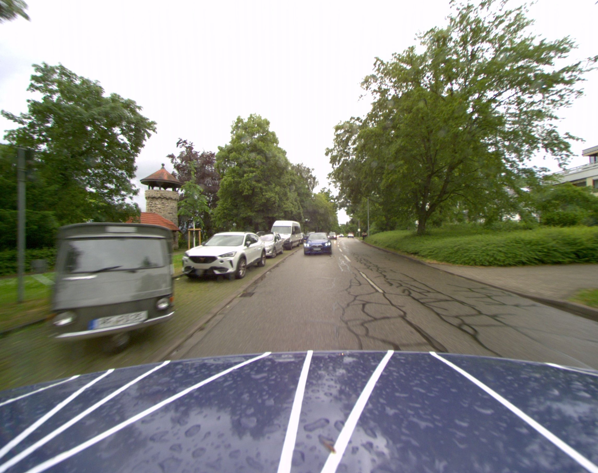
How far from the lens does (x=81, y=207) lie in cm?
1791

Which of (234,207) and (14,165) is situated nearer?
(14,165)

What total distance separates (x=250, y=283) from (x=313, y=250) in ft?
29.4

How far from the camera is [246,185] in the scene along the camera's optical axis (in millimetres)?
25729

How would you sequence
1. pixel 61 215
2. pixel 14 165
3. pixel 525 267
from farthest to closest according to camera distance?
pixel 61 215 > pixel 525 267 > pixel 14 165

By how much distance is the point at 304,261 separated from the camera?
13100 millimetres

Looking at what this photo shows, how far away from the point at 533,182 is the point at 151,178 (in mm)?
33529

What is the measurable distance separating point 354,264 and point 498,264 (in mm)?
5797

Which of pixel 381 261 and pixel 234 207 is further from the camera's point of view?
pixel 234 207

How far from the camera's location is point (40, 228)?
13.3 m

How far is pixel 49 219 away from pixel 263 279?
502 inches

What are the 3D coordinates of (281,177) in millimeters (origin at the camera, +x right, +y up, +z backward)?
(-2141, 7402, -30117)

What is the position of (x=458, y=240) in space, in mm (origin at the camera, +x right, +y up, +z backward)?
(9241, -249, -13341)

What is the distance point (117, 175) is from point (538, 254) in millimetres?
28016

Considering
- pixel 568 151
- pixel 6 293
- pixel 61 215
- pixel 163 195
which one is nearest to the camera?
pixel 6 293

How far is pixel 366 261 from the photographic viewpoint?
13035mm

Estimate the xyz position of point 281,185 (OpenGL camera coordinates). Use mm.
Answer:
(-1970, 6107, -28453)

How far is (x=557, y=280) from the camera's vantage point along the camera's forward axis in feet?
23.7

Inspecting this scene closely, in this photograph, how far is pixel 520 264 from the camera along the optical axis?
364 inches

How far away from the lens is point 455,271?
9383mm

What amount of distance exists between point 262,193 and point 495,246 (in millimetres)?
21839

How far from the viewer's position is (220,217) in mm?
27759
